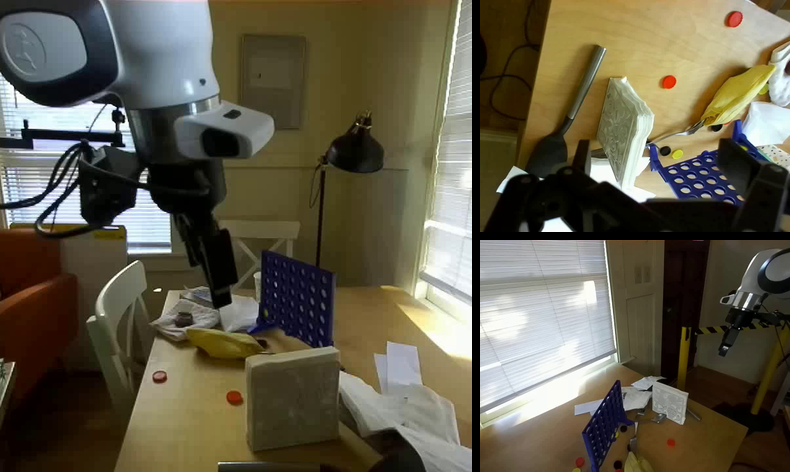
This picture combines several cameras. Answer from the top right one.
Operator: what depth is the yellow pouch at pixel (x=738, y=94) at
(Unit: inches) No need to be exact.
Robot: It's 22 inches away.
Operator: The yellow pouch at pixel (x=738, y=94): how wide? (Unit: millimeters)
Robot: It's about 77 millimeters across.
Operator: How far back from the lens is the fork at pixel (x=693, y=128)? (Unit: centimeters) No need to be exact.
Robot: 63 centimeters, roughly.
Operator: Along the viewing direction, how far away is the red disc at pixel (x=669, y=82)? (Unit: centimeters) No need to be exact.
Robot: Around 54 centimeters.
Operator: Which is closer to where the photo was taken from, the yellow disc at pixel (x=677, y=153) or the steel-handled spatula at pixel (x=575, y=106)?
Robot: The steel-handled spatula is nearer.
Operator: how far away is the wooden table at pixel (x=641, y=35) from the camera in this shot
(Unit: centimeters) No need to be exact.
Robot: I'd estimate 47 centimeters.
